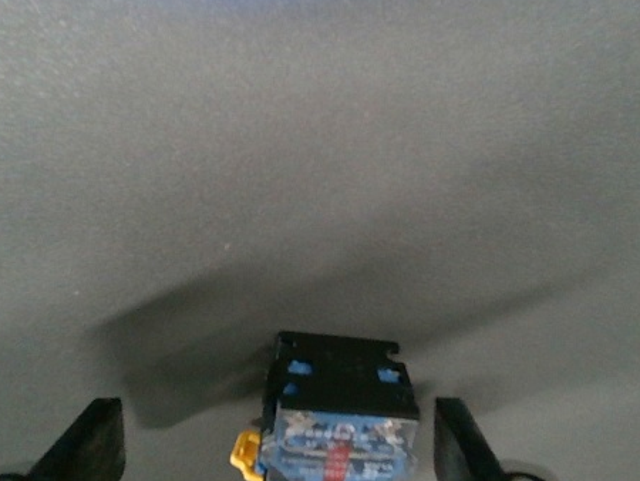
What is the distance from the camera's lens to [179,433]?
15.8 centimetres

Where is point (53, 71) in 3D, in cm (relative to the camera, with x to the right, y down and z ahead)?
(-5.5, -3.5, 11.0)

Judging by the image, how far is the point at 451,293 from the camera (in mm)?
142

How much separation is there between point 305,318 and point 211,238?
0.032m

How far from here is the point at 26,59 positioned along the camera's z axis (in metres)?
0.108

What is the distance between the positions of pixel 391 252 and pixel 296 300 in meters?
0.027

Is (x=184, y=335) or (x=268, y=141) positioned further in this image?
(x=184, y=335)

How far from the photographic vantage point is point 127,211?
0.410 ft

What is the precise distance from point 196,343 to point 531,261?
0.088m

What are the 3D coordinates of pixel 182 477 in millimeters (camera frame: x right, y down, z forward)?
(-41, 71, 166)

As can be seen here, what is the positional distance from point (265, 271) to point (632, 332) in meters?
0.102

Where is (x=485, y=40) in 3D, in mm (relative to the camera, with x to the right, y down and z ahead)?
(34, -41, 113)

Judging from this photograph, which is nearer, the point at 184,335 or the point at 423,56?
the point at 423,56

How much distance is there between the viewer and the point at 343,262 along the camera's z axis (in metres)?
0.135

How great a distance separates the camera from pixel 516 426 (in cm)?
16.6

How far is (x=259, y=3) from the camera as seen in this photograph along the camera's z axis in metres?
0.107

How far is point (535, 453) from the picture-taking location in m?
0.172

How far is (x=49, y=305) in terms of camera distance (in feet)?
0.443

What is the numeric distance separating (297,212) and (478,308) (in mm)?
55

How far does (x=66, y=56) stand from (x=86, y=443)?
0.286 feet

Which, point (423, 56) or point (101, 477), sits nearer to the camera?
point (423, 56)
